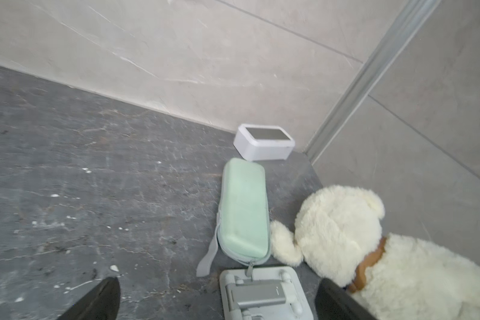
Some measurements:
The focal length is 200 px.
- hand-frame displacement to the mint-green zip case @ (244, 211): right 3.6 cm, down 9.4 cm, forward 17.1 cm
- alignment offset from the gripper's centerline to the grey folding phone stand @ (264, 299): right 5.1 cm, down 13.6 cm
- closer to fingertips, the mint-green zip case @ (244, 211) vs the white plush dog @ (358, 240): the mint-green zip case
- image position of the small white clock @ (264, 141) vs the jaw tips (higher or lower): higher
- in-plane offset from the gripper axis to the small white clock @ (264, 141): right 9.6 cm, down 5.7 cm
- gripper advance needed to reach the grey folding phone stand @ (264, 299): 7.9 cm
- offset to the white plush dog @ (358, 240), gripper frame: right 17.2 cm, down 9.9 cm, forward 12.2 cm
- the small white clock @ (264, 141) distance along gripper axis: 34.4 cm
